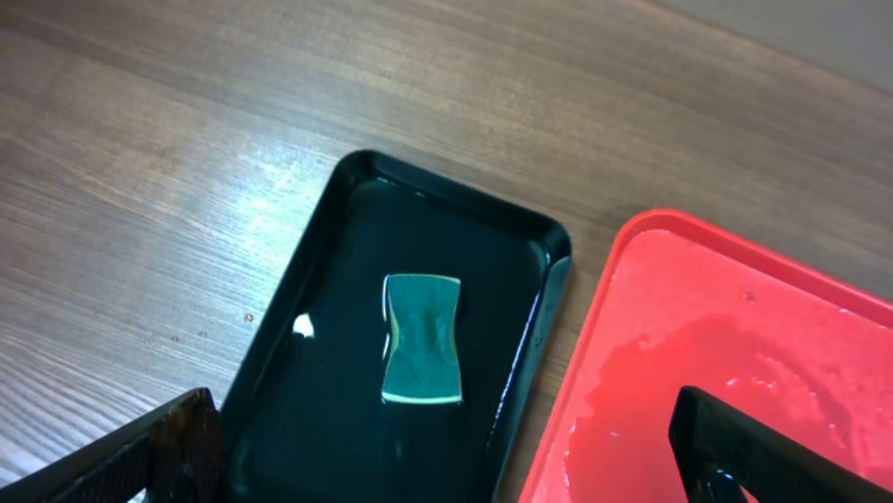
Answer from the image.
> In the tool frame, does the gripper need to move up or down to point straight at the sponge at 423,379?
Down
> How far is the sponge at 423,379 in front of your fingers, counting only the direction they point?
Around 17.4 centimeters
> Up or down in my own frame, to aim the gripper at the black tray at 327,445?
Down
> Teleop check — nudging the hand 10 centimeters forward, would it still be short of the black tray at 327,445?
Yes
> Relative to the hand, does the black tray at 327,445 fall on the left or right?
Left
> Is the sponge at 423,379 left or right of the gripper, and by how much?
Left: 1.6 centimeters
